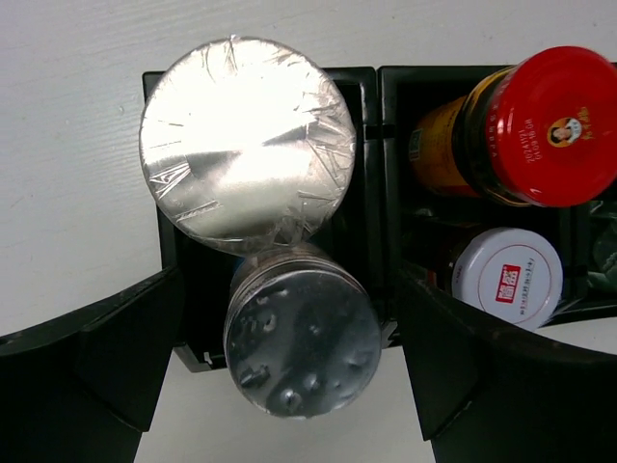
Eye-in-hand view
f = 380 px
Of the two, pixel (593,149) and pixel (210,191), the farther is pixel (593,149).
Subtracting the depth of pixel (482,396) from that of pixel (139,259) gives 192 mm.
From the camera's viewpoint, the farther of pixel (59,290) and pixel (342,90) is pixel (59,290).
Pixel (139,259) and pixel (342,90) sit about 180 mm from each other.
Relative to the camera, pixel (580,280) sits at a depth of 232 mm.
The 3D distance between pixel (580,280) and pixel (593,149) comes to 110 mm.
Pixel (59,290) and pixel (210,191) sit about 209 mm from each other.
